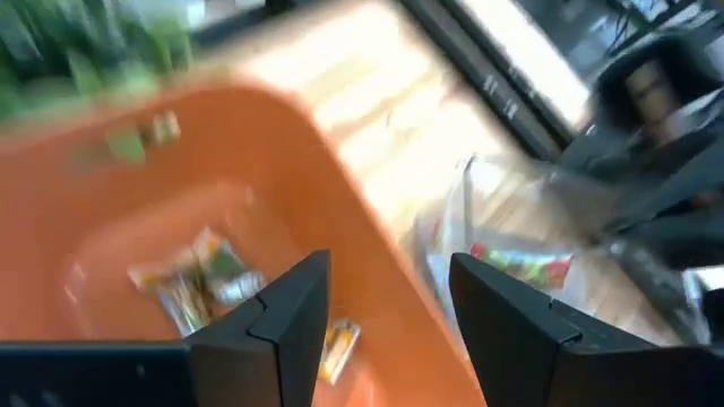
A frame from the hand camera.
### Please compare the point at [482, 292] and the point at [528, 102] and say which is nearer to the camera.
point at [482, 292]

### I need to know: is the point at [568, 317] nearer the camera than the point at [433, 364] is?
yes

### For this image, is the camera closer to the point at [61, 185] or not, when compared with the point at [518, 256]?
yes

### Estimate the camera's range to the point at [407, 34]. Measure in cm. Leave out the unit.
43.0

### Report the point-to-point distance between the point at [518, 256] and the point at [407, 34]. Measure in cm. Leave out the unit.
28.1

